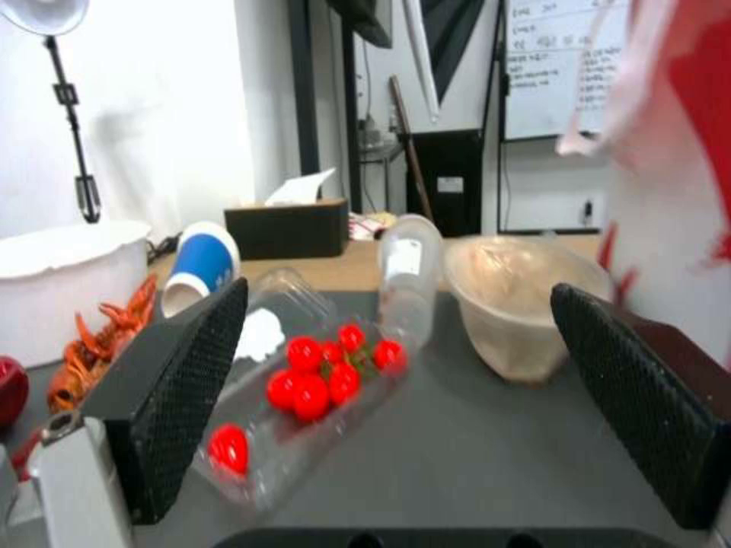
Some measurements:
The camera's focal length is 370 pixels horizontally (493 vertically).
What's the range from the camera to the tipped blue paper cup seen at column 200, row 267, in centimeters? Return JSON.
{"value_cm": 48.6}

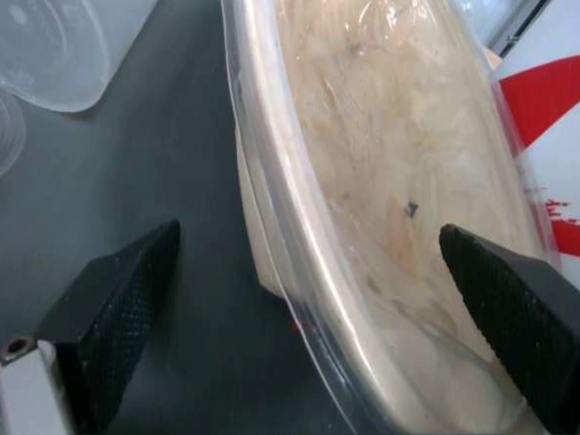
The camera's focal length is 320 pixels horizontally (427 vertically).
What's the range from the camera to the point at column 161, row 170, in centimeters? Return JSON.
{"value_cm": 13.2}

